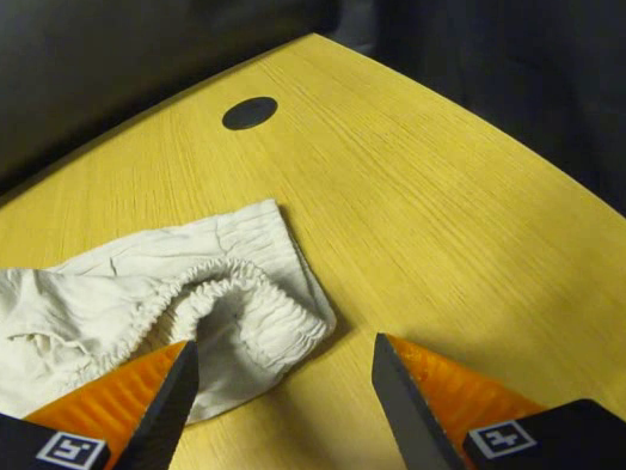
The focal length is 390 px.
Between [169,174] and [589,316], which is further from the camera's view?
[169,174]

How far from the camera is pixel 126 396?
0.10 m

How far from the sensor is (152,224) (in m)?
0.26

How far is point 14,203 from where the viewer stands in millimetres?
343

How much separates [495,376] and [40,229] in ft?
1.23

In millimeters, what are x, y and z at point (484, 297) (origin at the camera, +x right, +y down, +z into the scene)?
(81, 35, 166)

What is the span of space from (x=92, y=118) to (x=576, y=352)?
0.48 m

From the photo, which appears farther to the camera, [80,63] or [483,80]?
[483,80]

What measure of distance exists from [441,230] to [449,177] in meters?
0.04

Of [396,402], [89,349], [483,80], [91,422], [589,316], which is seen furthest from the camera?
[483,80]

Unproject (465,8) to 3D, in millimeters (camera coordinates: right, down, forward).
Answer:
(222, -341, 413)

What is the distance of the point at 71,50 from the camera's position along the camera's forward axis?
0.935ft

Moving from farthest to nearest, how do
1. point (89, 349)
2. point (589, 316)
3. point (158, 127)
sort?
point (158, 127)
point (89, 349)
point (589, 316)

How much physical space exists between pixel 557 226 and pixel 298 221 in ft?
0.49

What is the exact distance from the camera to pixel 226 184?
0.27 metres

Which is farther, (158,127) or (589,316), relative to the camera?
(158,127)

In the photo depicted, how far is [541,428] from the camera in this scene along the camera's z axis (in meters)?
0.07

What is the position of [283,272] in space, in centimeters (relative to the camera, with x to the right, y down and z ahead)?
(-1.5, 2.1, 19.3)

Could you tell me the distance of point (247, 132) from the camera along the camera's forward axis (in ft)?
1.02

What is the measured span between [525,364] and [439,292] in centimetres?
5.8

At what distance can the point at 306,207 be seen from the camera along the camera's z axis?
9.25 inches

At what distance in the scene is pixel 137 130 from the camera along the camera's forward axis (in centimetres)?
37.0

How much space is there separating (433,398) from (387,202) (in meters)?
0.14
